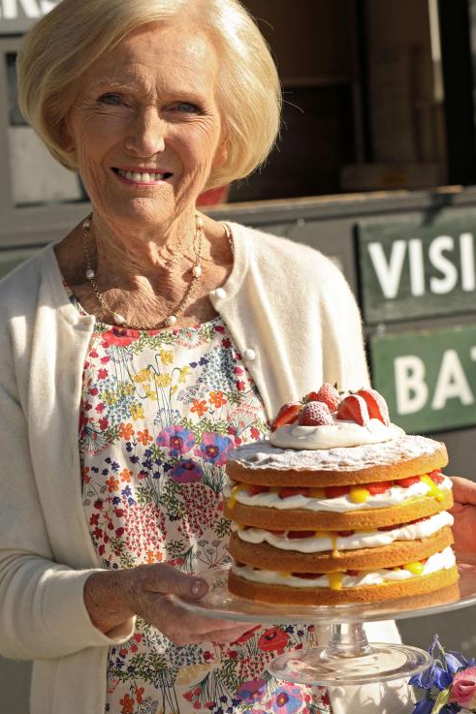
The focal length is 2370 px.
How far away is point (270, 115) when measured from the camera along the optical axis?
396cm

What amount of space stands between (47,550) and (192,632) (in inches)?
19.8

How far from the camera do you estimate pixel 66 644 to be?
3486mm

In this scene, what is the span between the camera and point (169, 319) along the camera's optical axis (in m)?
3.78

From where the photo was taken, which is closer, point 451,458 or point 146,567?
point 146,567

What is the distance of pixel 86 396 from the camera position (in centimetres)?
362

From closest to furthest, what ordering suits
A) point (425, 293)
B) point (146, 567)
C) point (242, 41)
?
1. point (146, 567)
2. point (242, 41)
3. point (425, 293)

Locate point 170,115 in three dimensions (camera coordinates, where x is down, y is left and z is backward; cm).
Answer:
(-37, 10, -364)

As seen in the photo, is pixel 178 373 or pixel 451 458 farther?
pixel 451 458

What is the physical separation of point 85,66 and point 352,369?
66 cm

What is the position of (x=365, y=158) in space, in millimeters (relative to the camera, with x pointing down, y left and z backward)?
(-844, -543, -10052)

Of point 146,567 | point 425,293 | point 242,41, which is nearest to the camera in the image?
point 146,567

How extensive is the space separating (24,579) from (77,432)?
0.24 metres

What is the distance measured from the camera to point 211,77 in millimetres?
3731

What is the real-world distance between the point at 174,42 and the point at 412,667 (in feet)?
3.34

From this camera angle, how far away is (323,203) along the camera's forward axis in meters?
7.82

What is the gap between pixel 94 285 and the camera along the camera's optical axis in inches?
151

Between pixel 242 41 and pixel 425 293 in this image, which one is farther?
pixel 425 293

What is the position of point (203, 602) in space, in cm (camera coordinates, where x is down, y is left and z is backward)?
(33, 5, -323)

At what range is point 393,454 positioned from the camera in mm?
3354

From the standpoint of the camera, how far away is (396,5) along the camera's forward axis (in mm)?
9659

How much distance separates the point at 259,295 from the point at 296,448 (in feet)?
1.56

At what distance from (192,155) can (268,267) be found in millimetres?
304
